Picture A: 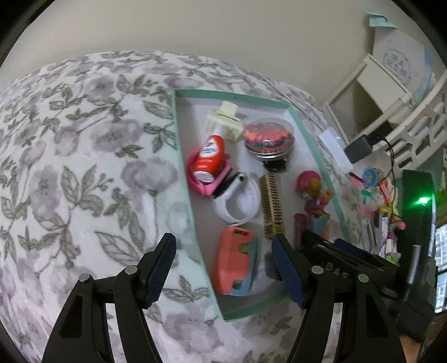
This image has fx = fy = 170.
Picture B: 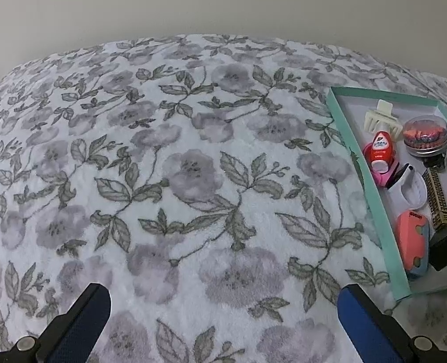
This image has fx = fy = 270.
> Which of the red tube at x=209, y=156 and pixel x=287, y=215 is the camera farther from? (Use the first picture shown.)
Seen from the camera, of the red tube at x=209, y=156 and pixel x=287, y=215 the further one is pixel x=287, y=215.
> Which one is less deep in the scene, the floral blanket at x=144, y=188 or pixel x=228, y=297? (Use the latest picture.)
The nearer to the camera, of the floral blanket at x=144, y=188 and pixel x=228, y=297, is pixel x=228, y=297.
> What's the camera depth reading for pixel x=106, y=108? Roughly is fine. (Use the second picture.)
The range from the camera to pixel x=106, y=108 is 405 mm.
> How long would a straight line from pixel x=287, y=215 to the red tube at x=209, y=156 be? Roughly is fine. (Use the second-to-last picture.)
In the real scene, pixel x=287, y=215 and the red tube at x=209, y=156 are separated by 135 mm, point to point.
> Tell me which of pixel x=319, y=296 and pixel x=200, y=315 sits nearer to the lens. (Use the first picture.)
Depth-wise, of pixel x=319, y=296 and pixel x=200, y=315, the nearer is pixel x=319, y=296.
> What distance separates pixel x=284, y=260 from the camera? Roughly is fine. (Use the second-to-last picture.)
Looking through the camera, pixel x=284, y=260 is about 89 mm away.
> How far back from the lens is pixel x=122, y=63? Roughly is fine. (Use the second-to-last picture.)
The range from the camera to pixel x=122, y=63 is 254 mm.
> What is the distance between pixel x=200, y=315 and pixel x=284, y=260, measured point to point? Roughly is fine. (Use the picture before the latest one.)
The Euclidean distance from pixel x=200, y=315 to pixel x=284, y=260 measures 124 mm.
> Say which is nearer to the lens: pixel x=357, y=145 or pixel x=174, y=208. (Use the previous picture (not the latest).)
Between pixel x=174, y=208 and pixel x=357, y=145, the nearer to the camera turns out to be pixel x=174, y=208.
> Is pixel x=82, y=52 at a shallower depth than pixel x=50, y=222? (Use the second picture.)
nope
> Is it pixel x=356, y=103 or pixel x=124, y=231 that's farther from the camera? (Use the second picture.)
Ranking pixel x=356, y=103 and pixel x=124, y=231 by depth, the farther comes out as pixel x=356, y=103.
